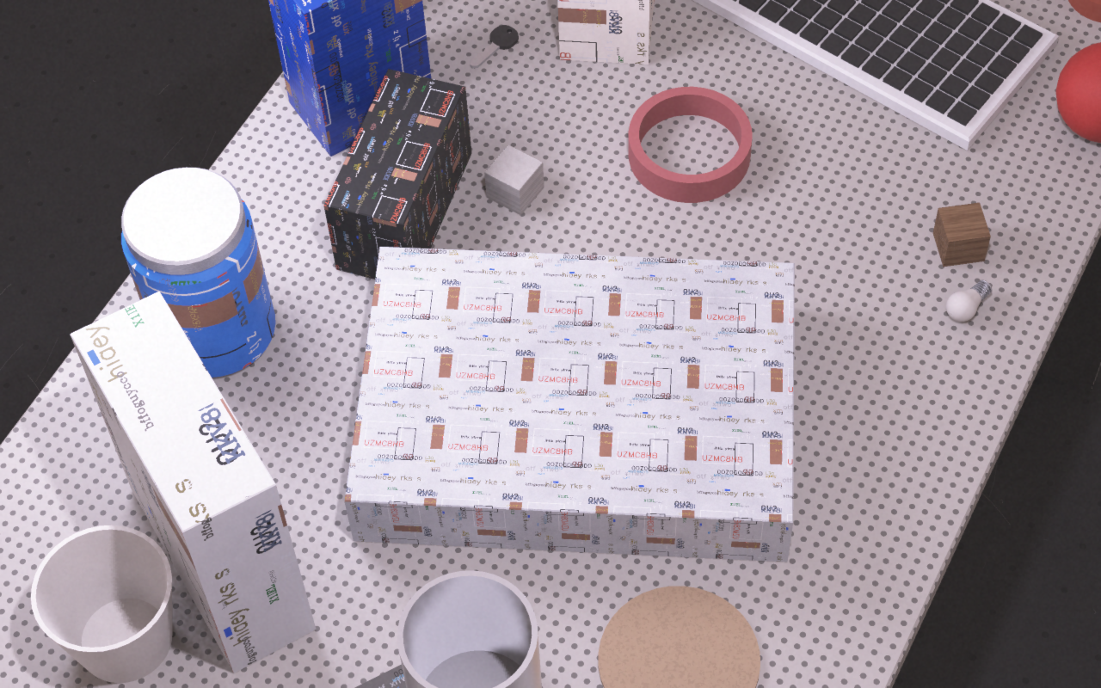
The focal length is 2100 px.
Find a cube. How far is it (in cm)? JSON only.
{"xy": [961, 234], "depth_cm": 148.8}
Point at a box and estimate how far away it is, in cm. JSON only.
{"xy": [399, 171], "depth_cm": 147.2}
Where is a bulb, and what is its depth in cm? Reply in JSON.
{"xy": [967, 301], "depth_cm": 146.8}
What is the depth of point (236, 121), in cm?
253.7
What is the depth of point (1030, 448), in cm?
225.7
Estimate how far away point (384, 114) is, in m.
1.50
